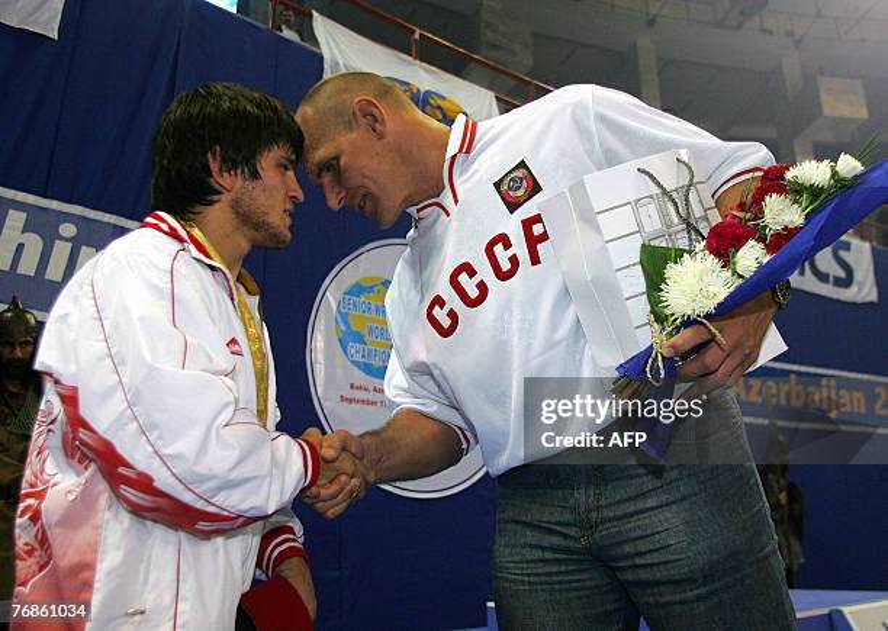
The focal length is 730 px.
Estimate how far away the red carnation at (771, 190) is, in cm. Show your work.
Edge pixels: (750, 201), (786, 185)
Physical span ≈ 6.6 cm
Span in pixels = √((786 − 750)² + (201 − 185)²) = 39 px
Distance = focal length × physical span ÷ span in pixels = 730 × 6.6 ÷ 39 = 123.5 cm
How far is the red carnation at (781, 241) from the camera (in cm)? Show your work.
Edge pixels: (769, 254), (799, 227)
Physical span ≈ 6.5 cm
Span in pixels = √((799 − 769)² + (254 − 227)²) = 40 px
Distance = focal length × physical span ÷ span in pixels = 730 × 6.5 ÷ 40 = 118.6 cm
